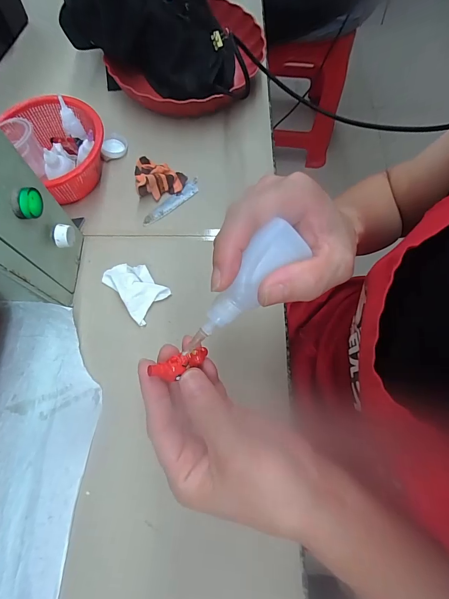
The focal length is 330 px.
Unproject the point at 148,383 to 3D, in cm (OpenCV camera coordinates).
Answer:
(-4.7, 5.0, 19.5)

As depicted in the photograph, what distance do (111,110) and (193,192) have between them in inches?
8.93

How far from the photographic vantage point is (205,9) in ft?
1.471

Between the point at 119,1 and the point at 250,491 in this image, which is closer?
the point at 250,491

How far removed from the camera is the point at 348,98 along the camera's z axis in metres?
1.310

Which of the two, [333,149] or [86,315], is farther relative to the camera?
[333,149]

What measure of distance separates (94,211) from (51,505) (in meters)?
0.358

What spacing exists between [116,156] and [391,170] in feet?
1.199

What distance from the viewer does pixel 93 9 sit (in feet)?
1.400

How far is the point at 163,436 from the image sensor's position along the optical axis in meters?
0.196

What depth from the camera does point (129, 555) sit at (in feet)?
1.069

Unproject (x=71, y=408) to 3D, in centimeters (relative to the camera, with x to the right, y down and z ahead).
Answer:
(-17.1, 12.0, 35.7)

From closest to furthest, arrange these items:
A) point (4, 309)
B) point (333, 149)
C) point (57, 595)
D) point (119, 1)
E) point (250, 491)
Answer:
point (250, 491), point (57, 595), point (4, 309), point (119, 1), point (333, 149)

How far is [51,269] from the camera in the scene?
352 mm

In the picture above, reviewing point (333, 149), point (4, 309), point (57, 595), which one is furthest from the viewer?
point (333, 149)

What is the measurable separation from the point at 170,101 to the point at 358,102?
3.923ft

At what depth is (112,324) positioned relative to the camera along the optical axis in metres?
0.413

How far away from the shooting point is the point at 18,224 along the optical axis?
285 millimetres

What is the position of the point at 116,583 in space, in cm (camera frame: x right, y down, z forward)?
(-10.4, 26.8, 31.4)

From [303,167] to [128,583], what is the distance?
1363 millimetres

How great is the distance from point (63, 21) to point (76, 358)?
46.7cm

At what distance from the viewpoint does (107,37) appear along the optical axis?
456 mm

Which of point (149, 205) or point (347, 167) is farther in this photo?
point (347, 167)
